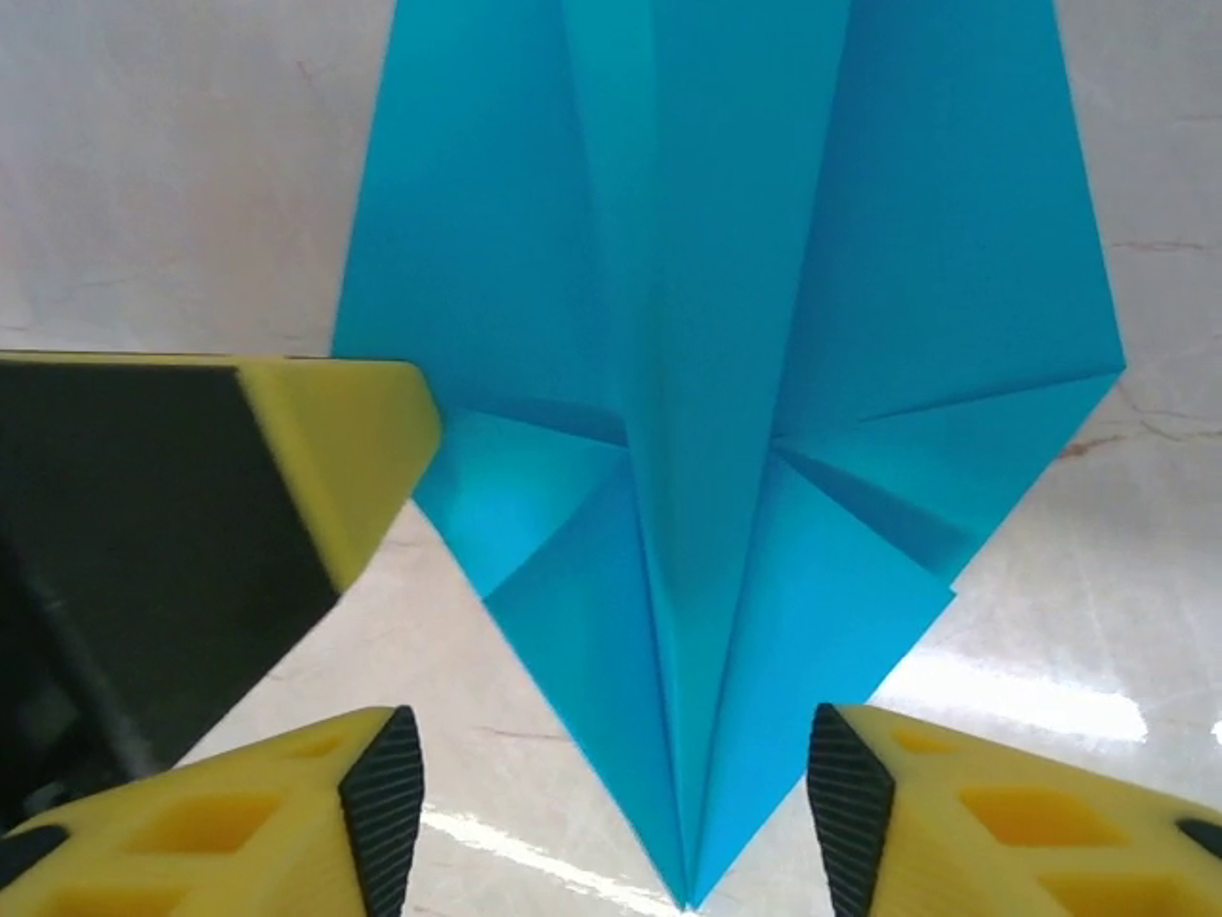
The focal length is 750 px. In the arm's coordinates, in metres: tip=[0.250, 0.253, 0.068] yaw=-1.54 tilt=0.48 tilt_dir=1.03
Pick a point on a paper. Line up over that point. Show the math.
Paper: at (739, 277)
Spot straight below the gripper: (702, 628)
Offset right in the image: about 0.004 m
Offset up in the image: about 0.057 m
Image right, in the arm's axes = (cos(yaw), sin(yaw)) = (cos(-1.54), sin(-1.54)) = (0.031, -1.000)
Image up, in the arm's axes = (-sin(yaw), cos(yaw)) = (1.000, 0.031)
Move = offset right * image right + offset up * image up = 0.004 * (0.031, -1.000) + 0.057 * (1.000, 0.031) = (0.057, -0.002) m
Target = tip + move = (0.250, 0.253) + (0.057, -0.002) = (0.307, 0.251) m
Length of the move = sqrt(0.057^2 + (-0.002)^2) = 0.057 m
Lined up already (within 0.02 m)? 0.057 >= 0.02, so no
